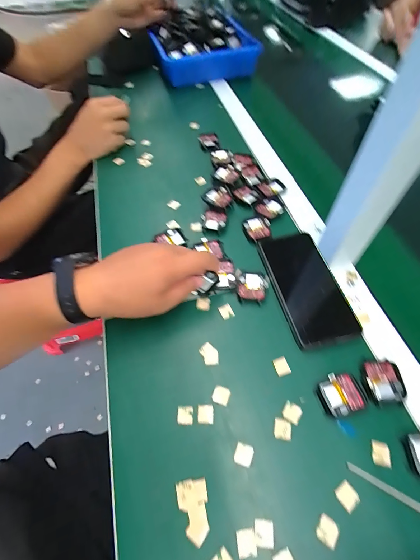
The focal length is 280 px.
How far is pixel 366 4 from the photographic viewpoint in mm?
1016

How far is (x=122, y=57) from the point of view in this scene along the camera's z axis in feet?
2.500

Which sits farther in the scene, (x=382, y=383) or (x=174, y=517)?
(x=382, y=383)

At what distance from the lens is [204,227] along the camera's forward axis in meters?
0.427

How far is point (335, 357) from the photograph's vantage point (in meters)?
0.308

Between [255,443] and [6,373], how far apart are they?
108.7cm

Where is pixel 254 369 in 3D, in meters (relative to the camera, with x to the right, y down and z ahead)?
(0.050, 0.100, 0.313)

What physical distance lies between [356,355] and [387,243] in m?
0.561

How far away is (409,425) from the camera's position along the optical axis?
10.79 inches

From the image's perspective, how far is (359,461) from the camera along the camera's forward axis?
0.857ft

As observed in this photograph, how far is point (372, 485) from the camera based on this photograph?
0.826ft

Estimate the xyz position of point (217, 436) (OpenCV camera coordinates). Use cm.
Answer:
(0.8, 15.6, 27.7)

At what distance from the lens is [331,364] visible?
11.99 inches

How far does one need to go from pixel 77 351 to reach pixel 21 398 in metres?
0.226

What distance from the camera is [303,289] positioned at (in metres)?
0.459

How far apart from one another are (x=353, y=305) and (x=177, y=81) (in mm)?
678

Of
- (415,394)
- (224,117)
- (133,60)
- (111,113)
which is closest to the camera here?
(415,394)

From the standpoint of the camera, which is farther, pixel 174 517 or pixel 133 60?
pixel 133 60

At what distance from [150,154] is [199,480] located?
526 mm

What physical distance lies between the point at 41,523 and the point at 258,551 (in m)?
0.229

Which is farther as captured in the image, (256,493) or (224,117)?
(224,117)

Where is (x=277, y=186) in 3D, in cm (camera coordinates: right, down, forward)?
(11.4, -15.8, 47.4)

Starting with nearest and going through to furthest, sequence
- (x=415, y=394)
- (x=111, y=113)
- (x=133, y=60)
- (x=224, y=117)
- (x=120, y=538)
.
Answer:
(x=120, y=538) → (x=415, y=394) → (x=111, y=113) → (x=224, y=117) → (x=133, y=60)
